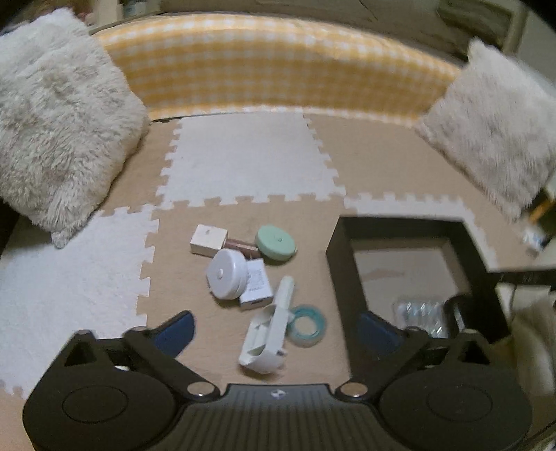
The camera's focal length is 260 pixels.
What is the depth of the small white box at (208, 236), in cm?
32.1
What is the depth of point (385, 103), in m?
0.534
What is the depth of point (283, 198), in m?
0.379
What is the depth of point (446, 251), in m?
0.333
